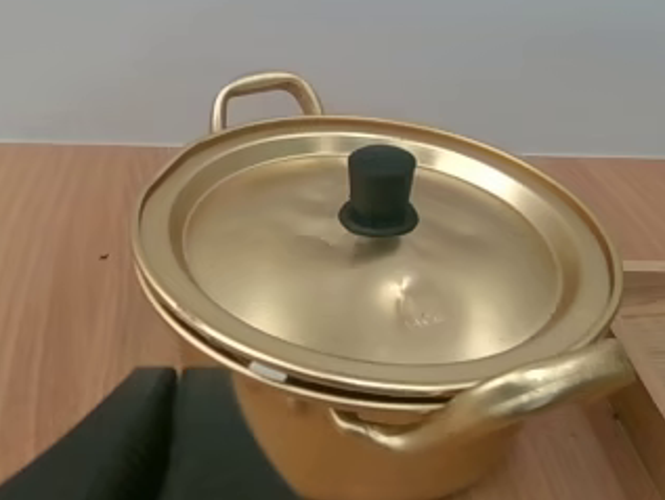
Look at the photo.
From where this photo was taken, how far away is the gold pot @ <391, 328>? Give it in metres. About 0.251 m.
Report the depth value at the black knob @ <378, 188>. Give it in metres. About 0.276 m.
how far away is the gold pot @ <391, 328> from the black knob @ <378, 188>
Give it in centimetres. About 5.1 cm.
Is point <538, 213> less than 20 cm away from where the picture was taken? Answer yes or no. No.
